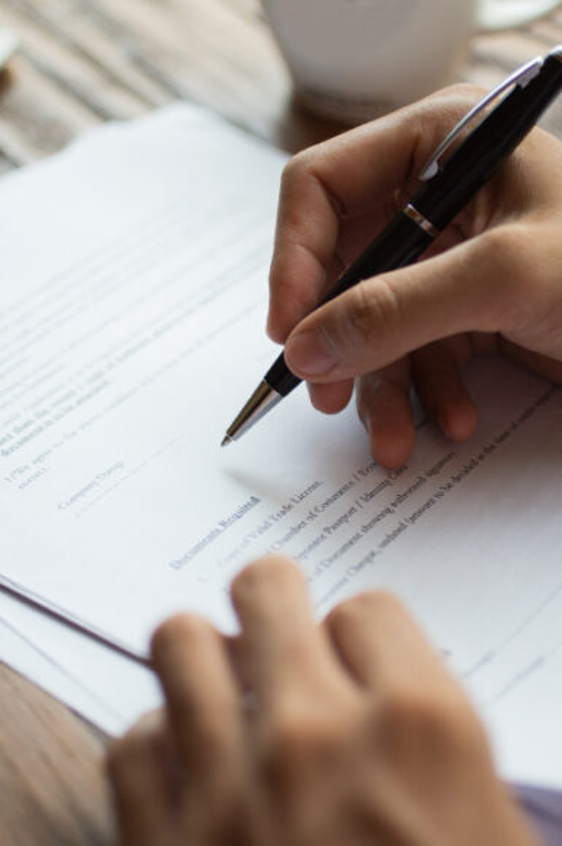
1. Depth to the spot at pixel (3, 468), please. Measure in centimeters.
It's roughly 32.8 centimeters from the lens.
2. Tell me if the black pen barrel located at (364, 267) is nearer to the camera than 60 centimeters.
yep
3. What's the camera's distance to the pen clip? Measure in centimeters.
I'd say 32.4 centimeters.
